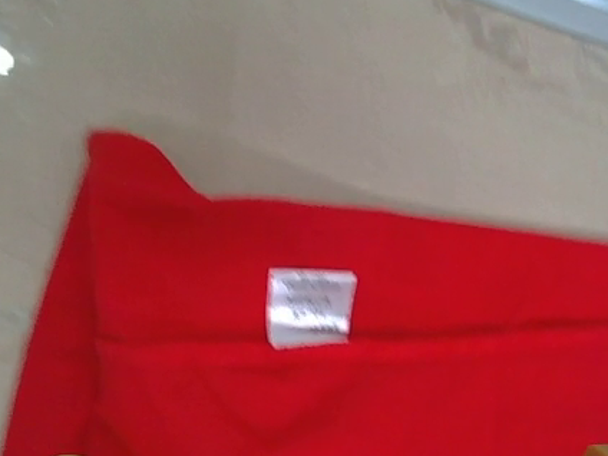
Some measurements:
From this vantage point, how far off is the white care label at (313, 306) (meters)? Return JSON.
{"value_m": 0.214}
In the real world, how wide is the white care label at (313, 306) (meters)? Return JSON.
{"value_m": 0.033}
